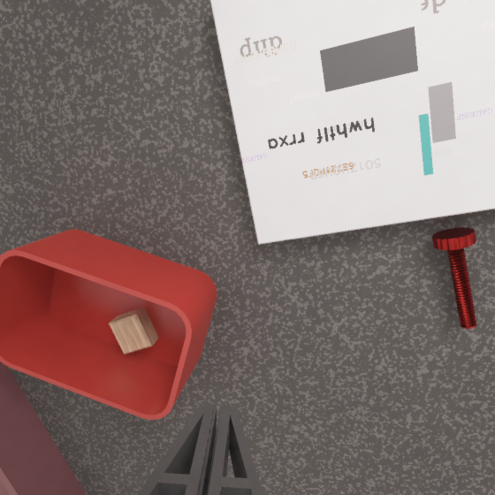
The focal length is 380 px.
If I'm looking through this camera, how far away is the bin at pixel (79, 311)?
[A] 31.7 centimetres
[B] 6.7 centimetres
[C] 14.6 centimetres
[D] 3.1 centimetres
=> [A] 31.7 centimetres
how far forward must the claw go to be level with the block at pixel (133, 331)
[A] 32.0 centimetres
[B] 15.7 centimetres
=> [B] 15.7 centimetres
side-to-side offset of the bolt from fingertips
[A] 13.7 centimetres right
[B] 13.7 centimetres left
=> [A] 13.7 centimetres right
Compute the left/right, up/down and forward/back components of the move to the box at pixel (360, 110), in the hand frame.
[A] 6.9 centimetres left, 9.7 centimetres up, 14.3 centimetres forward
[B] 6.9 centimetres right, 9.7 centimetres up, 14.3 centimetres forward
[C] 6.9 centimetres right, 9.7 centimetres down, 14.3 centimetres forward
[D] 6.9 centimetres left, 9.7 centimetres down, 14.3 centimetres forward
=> [B] 6.9 centimetres right, 9.7 centimetres up, 14.3 centimetres forward
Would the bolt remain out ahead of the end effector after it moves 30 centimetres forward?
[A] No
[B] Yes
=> [A] No
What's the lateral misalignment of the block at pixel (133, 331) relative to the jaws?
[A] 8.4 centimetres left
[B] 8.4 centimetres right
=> [A] 8.4 centimetres left
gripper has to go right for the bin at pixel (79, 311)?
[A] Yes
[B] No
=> [B] No
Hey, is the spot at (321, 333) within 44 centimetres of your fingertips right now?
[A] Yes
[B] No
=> [A] Yes
